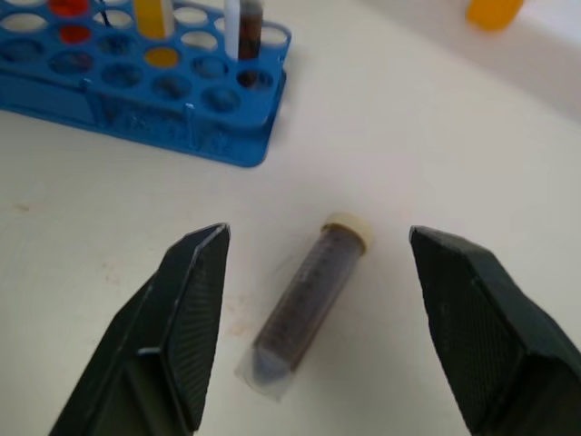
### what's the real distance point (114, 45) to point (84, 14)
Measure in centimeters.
The Euclidean distance from point (114, 45) to point (84, 14) measures 4 centimeters.

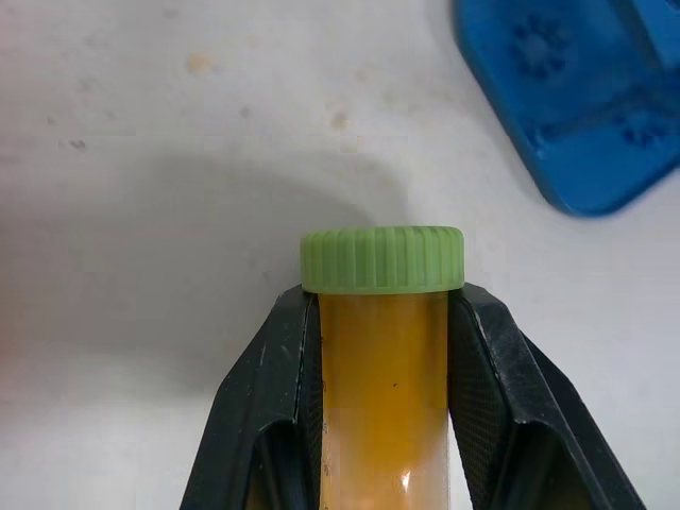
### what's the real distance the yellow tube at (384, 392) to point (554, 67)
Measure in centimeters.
The Euclidean distance from the yellow tube at (384, 392) to point (554, 67) measures 10 centimeters.

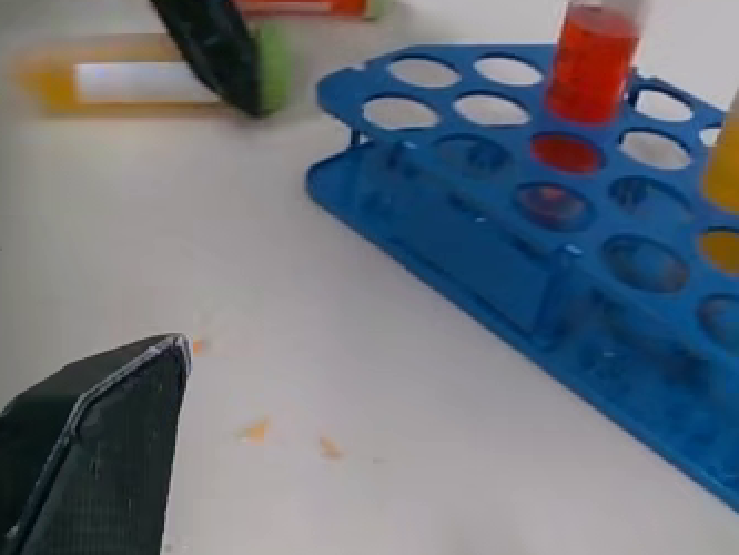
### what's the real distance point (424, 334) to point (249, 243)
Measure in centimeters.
The Euclidean distance from point (424, 334) to point (249, 243) measures 7 centimeters.

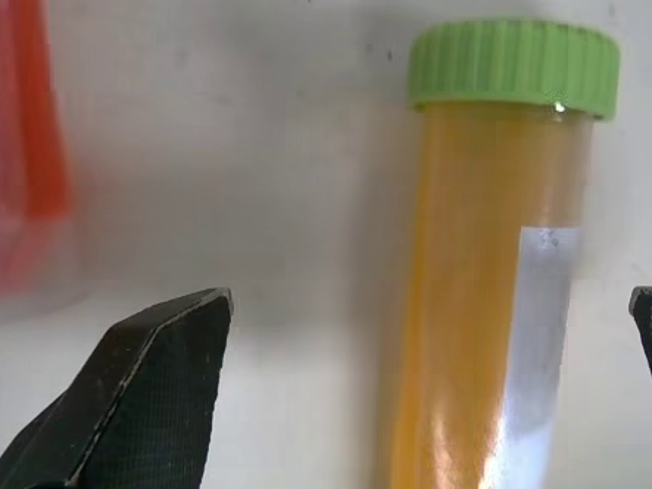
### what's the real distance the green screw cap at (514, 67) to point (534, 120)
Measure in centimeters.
The Euclidean distance from the green screw cap at (514, 67) to point (534, 120) measures 1 centimeter.

